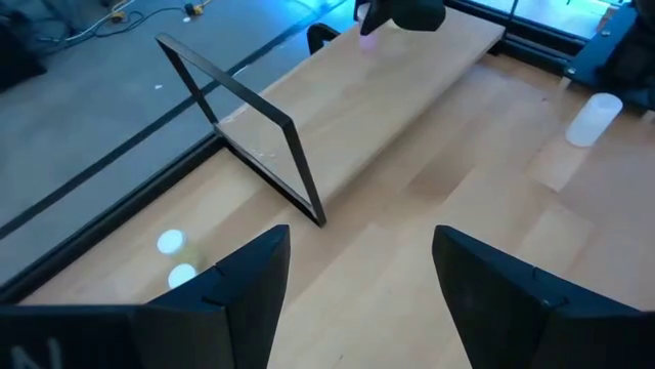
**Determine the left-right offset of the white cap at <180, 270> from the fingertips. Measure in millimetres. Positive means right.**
-157

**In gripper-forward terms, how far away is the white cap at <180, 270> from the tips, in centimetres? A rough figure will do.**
18

